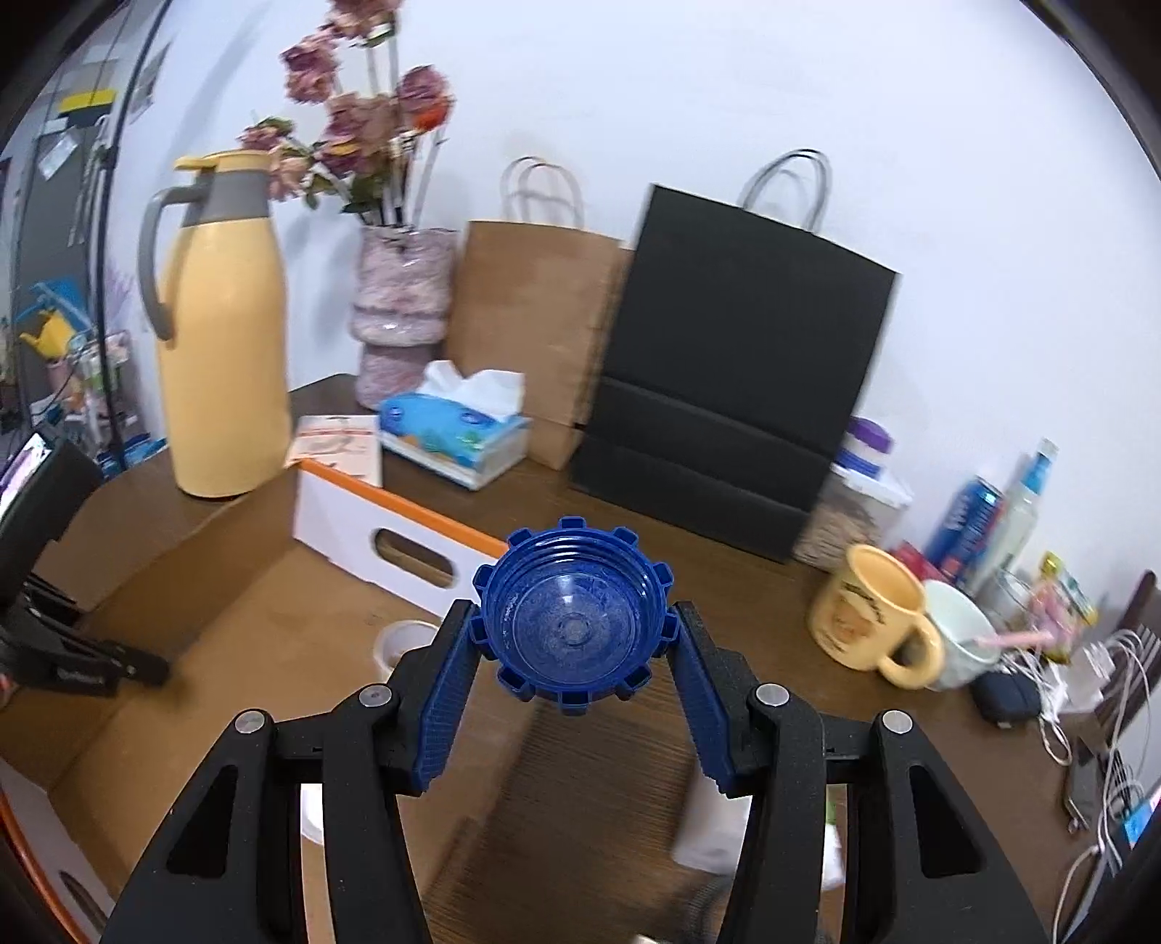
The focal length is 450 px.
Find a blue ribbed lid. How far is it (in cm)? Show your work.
Location: (574, 617)
Opposite edges: (509, 550), (644, 683)
Apparent size = sqrt((644 - 509)^2 + (683 - 550)^2) = 190 px
Actual size ≈ 4.6 cm
Distance = focal length * actual size / apparent size = 450 * 4.6 / 190 = 10.9 cm
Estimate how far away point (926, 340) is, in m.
0.376
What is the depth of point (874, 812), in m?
0.045
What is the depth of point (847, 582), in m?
0.316
